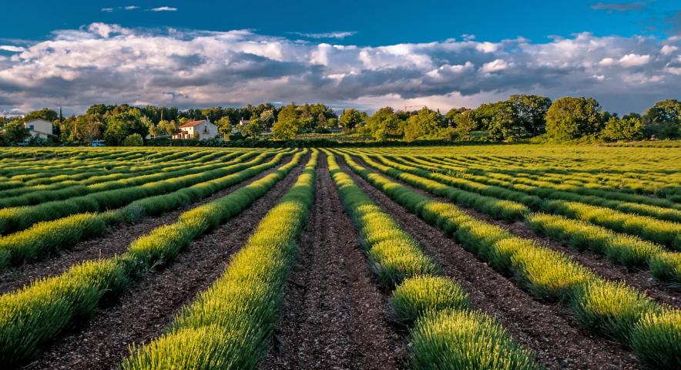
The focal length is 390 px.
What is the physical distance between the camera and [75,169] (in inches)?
1006

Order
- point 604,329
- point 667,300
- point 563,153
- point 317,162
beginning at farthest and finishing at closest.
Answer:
point 563,153 > point 317,162 > point 667,300 > point 604,329

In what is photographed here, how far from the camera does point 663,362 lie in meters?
3.80

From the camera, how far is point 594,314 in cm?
482

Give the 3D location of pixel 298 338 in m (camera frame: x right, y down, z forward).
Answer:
(-0.54, 1.96, 4.97)

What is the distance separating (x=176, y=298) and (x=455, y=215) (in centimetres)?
787

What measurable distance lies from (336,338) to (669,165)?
4131 centimetres

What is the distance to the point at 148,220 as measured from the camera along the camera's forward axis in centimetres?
1197

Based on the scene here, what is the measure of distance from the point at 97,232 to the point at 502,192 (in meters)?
15.1

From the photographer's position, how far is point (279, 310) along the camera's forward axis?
564cm

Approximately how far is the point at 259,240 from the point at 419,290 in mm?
3997

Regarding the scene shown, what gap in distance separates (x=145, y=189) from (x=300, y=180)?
8.17 meters

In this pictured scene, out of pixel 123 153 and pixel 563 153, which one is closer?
pixel 123 153

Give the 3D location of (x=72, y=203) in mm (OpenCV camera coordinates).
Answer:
(-8000, 562, 11594)

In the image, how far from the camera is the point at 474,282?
697 centimetres

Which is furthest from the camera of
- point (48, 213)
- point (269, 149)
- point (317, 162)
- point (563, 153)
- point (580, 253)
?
point (269, 149)

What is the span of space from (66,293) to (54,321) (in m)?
0.63

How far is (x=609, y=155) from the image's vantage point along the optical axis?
51469 millimetres

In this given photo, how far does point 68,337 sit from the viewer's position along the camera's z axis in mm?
4562

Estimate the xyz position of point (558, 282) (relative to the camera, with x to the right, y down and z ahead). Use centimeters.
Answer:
(324, 145, 579)

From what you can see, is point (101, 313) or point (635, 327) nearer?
point (635, 327)

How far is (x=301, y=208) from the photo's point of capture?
40.5 ft

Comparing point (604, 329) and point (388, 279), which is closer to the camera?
point (604, 329)
